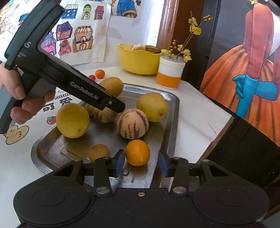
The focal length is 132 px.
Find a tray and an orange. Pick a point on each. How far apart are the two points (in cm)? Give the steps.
Tray: pixel (173, 112), depth ≈ 27.2 cm
Orange: pixel (137, 152), depth ≈ 13.5 cm
Offset in the image plane ≈ 8.8 cm
Depth offset = 27.2 − 13.5 = 13.7 cm
Straight-line distance = √(offset in the image plane² + depth offset²) = √(8.8² + 13.7²) = 16.3 cm
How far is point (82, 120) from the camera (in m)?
0.179
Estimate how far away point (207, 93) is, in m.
0.649
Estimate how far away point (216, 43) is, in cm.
49.5
